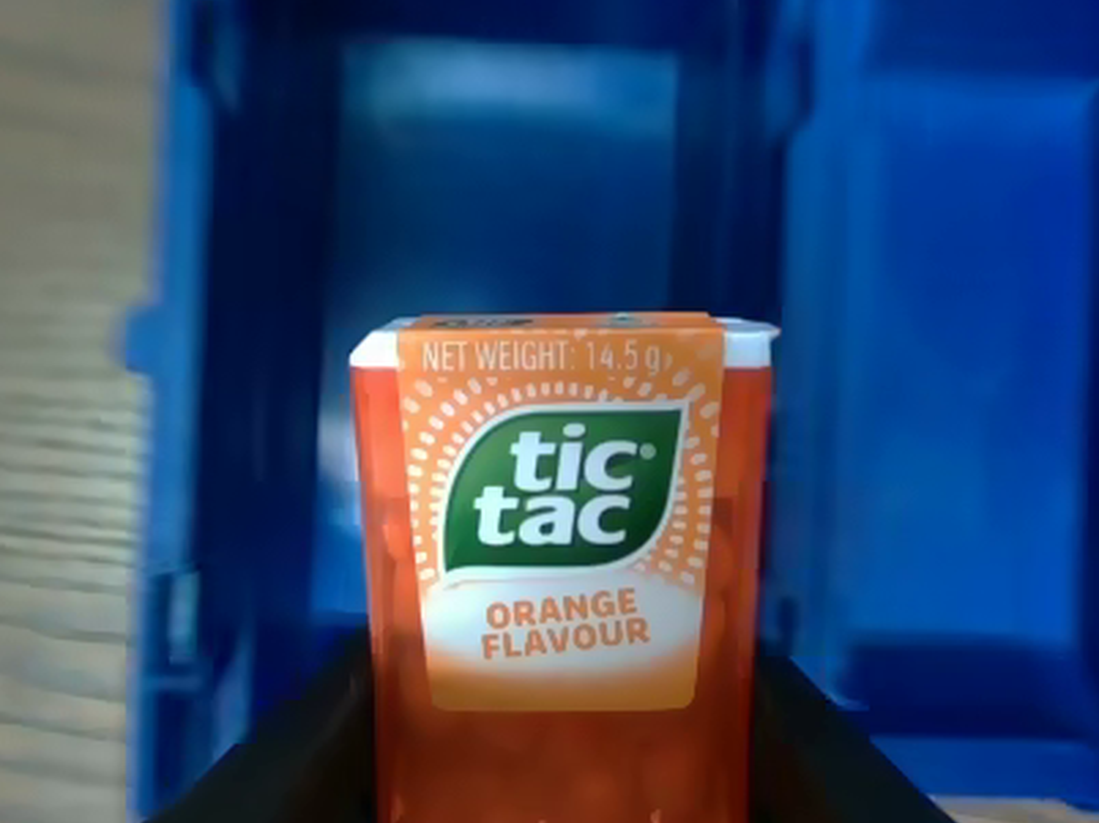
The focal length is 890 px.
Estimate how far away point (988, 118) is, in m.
0.220
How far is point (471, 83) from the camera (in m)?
0.215
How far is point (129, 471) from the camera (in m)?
0.209
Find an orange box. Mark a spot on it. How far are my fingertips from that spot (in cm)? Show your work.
Where the fingertips would meet: at (546, 691), depth ≈ 9.6 cm
Orange box: at (559, 430), depth ≈ 7.6 cm
Ahead = object depth − fingertip depth = 7.6 − 9.6 = -2.0 cm
Right of the fingertips ≈ 0.1 cm
Down from the fingertips ≈ -3.0 cm
Distance = √(ahead² + right² + down²) = √((-2.0)² + 0.1² + (-3.0)²) = 3.6 cm
